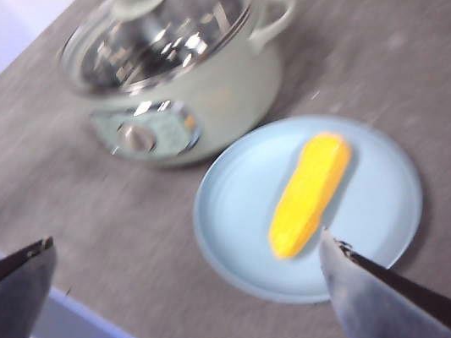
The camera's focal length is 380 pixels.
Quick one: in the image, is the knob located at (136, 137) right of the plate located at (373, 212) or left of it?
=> left
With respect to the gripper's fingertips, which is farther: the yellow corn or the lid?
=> lid
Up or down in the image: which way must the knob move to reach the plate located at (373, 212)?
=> down
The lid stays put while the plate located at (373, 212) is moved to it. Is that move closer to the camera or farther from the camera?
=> farther
